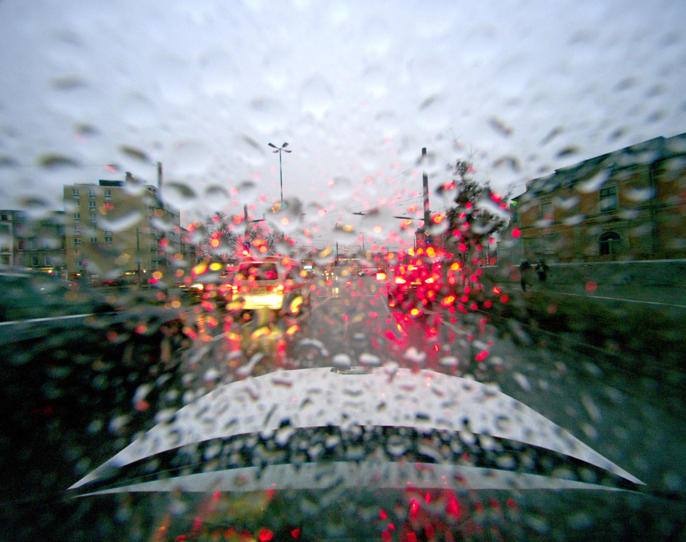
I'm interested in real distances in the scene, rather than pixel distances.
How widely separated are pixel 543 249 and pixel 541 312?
28126 millimetres

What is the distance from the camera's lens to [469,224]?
408 inches

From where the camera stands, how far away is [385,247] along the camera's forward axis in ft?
66.8

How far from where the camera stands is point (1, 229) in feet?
181

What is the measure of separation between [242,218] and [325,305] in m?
11.3

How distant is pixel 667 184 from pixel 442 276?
2569 cm

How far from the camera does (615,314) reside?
15.0 feet

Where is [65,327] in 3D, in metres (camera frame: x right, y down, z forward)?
(-2.64, 0.53, 2.40)

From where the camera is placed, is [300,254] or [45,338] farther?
[300,254]

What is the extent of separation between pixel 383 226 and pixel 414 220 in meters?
2.39

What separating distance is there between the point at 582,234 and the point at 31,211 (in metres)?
99.8

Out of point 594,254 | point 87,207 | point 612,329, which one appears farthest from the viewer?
point 87,207

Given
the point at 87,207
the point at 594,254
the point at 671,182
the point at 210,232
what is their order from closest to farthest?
the point at 210,232, the point at 671,182, the point at 594,254, the point at 87,207

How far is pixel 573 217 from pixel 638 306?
34.2 meters

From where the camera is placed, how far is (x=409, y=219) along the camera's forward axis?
19.9 m

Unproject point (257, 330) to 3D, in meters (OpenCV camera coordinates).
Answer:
(-2.98, 1.98, 8.42)

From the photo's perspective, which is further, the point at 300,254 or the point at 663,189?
the point at 663,189

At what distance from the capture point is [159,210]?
13043mm

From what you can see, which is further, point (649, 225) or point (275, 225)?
point (649, 225)

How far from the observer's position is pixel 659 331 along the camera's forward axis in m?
3.84

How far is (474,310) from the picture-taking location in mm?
9202

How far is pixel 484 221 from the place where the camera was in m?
11.1

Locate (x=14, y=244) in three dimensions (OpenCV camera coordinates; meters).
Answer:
(-72.22, -5.33, 55.59)
